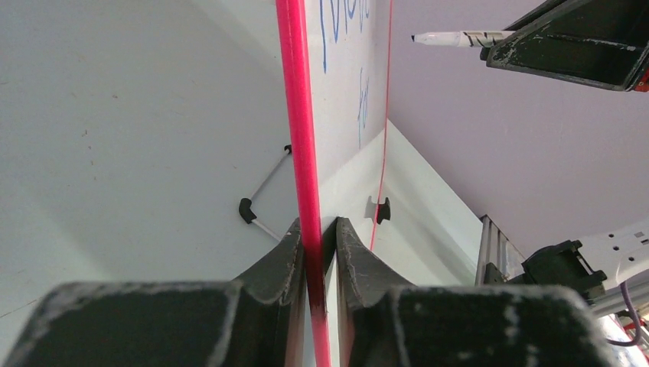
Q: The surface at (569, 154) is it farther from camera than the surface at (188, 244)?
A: yes
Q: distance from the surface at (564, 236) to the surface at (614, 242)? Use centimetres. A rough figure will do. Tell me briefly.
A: From the surface at (564, 236) to the surface at (614, 242) it is 35 cm.
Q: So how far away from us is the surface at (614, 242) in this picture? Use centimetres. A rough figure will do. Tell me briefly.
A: From the viewpoint of this photo, the surface at (614, 242) is 42 cm away.
